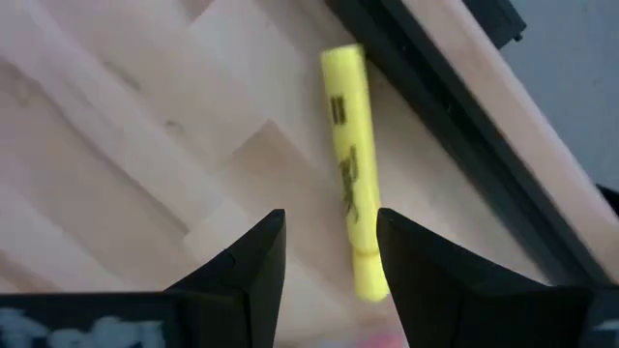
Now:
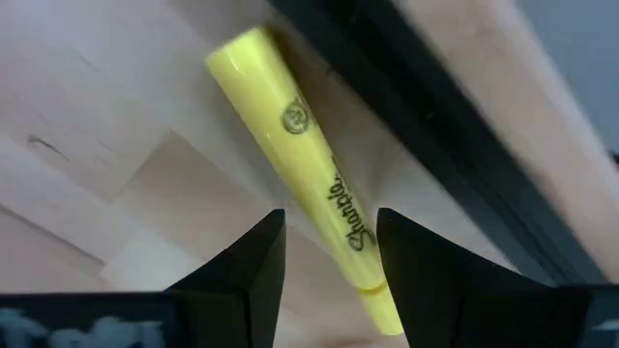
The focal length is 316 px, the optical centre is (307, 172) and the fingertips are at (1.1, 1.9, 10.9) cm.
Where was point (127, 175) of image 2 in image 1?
[228, 153]
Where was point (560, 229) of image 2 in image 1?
[551, 207]
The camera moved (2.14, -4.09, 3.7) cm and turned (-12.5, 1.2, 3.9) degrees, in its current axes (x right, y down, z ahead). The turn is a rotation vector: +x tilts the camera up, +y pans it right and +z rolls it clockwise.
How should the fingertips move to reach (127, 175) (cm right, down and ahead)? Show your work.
Same point in image 1: (228, 153)
Lens distortion: small
Corrected for the turn = (228, 153) rotated by (12.5, -1.2, -3.9) degrees = (214, 87)
Parallax in y = 87 - 175 = -88 px
Pixels from centre = 87 - 172 = -85 px
Depth = (focal length × move down - pixels from centre × move ahead) / parallax = (316 × (-4.09) - (-85) × 3.7) / (-88) = (-1292.44 - (-314.5)) / (-88) = -977.94 / (-88) = 11.1 cm
Right of the camera = (x - centre x) × depth / focal length = (127 - 307) × 11.1 / 316 = -6.3 cm
Down from the camera = (y - centre y) × depth / focal length = (175 - 172) × 11.1 / 316 = 0.1 cm
Offset = (right, down, depth) - fingertips = (-6.3, 0.1, 11.1) - (1.1, 1.9, 10.9) = (-7.4, -1.8, 0.2) cm
Would closing now pinch that exact spot? no
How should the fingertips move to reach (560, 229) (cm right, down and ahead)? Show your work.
Same point in image 1: (551, 207)
Lens distortion: small
Corrected for the turn = (551, 207) rotated by (12.5, -1.2, -3.9) degrees = (541, 121)
Parallax in y = 121 - 229 = -108 px
Pixels from centre = 121 - 172 = -51 px
Depth = (focal length × move down - pixels from centre × move ahead) / parallax = (316 × (-4.09) - (-51) × 3.7) / (-108) = (-1292.44 - (-188.7)) / (-108) = -1103.74 / (-108) = 10.2 cm
Right of the camera = (x - centre x) × depth / focal length = (560 - 307) × 10.2 / 316 = 8.2 cm
Down from the camera = (y - centre y) × depth / focal length = (229 - 172) × 10.2 / 316 = 1.8 cm
Offset = (right, down, depth) - fingertips = (8.2, 1.8, 10.2) - (1.1, 1.9, 10.9) = (7.1, -0.1, -0.7) cm
Would closing now pinch that exact spot? no
